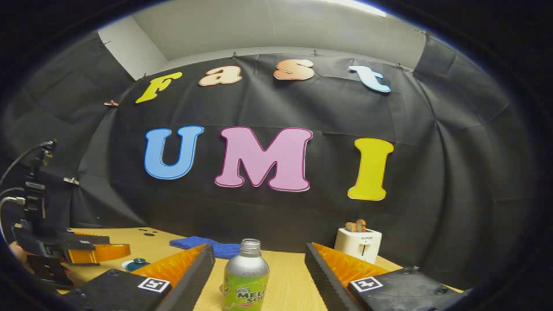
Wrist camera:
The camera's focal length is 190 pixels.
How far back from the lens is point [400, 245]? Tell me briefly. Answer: Somewhere near 25.4 inches.
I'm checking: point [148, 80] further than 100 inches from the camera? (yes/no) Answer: no
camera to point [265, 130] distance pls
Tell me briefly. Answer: Maybe 34.9 inches.
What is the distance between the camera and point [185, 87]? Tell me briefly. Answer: It's about 41.7 inches away.
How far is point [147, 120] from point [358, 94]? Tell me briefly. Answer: Estimated: 49.4 inches.
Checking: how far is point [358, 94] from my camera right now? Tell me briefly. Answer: The camera is 35.7 inches from point [358, 94].
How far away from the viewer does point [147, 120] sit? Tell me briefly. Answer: I'd estimate 39.6 inches.
